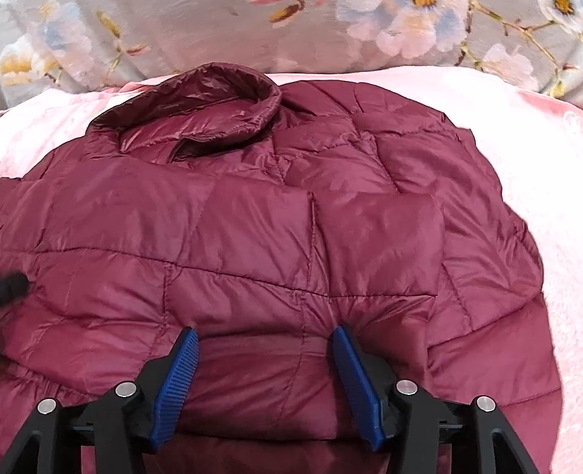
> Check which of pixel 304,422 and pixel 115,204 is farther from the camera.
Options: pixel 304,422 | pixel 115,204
pixel 115,204
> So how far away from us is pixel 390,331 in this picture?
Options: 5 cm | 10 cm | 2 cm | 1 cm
10 cm
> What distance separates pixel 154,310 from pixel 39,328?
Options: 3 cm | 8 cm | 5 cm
8 cm
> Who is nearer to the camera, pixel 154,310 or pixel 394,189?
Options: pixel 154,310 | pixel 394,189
pixel 154,310
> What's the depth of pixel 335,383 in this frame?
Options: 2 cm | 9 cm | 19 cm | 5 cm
9 cm
